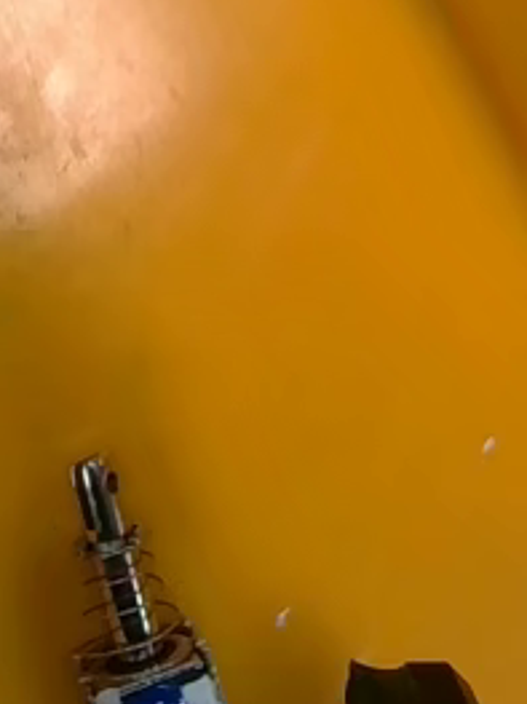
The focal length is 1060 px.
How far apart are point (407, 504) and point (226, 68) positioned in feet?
0.200

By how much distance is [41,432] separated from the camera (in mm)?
130

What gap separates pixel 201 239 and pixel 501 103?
0.145 feet

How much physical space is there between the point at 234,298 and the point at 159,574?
36 millimetres

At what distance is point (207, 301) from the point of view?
0.440ft

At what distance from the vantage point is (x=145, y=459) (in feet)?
0.438

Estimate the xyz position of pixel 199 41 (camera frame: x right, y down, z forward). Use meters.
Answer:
(-0.008, -0.040, 0.131)

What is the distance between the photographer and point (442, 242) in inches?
5.60

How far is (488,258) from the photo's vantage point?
14.4cm

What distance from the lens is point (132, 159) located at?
0.130 m

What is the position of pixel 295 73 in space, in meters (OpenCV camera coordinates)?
(0.004, -0.036, 0.135)

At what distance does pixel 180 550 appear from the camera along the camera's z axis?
13.6cm

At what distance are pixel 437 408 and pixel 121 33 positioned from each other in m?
0.063

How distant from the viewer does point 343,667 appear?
5.62 inches

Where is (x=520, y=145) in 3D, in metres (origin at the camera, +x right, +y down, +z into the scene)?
(0.034, -0.028, 0.143)

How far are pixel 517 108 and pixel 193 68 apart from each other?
0.141 feet

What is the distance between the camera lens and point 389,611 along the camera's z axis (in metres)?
0.144
